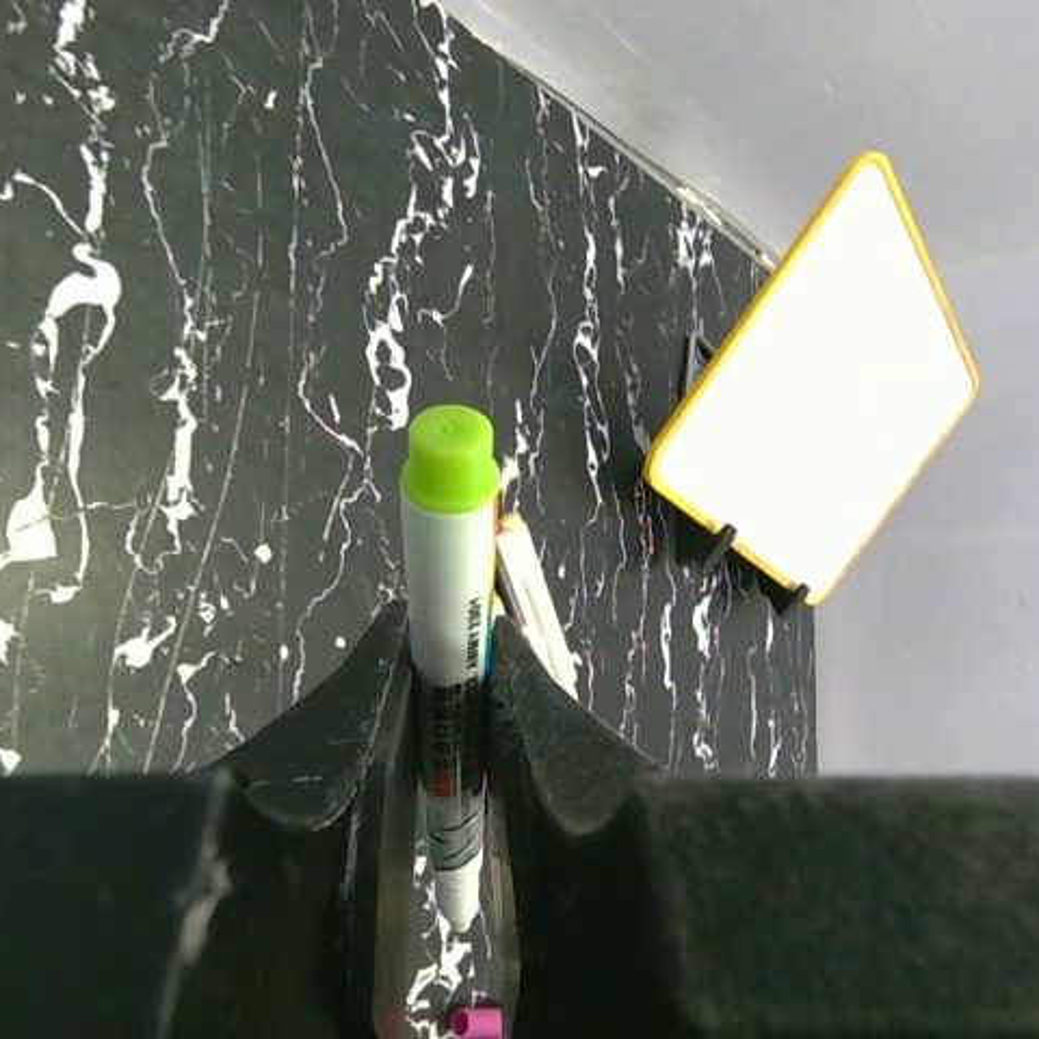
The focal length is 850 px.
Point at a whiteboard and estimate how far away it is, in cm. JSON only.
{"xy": [840, 379], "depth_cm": 52.0}
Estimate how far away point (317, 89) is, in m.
0.326
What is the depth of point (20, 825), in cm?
3.3
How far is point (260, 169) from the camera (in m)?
0.303
